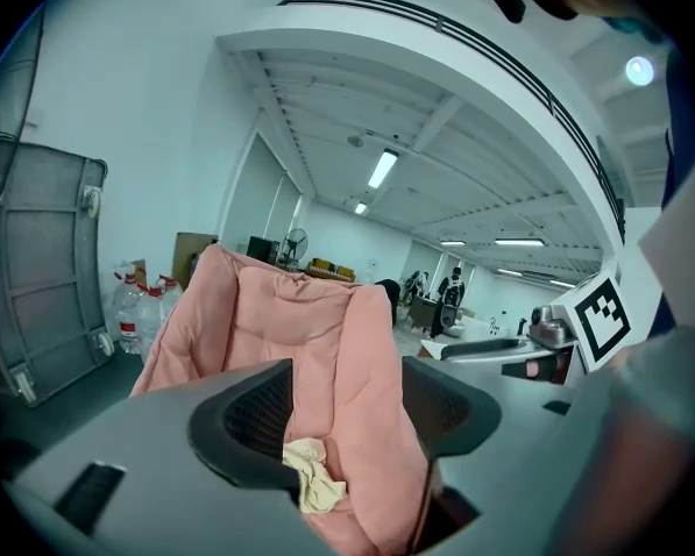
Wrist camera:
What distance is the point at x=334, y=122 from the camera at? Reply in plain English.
6.6ft from the camera.
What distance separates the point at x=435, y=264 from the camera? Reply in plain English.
Around 16.8ft.
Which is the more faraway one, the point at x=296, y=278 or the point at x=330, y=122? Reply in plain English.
The point at x=330, y=122, I'd say.
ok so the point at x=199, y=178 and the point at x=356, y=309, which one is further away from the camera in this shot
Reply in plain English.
The point at x=199, y=178 sits farther back.
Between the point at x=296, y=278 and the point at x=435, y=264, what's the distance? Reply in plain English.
Around 17.8ft.
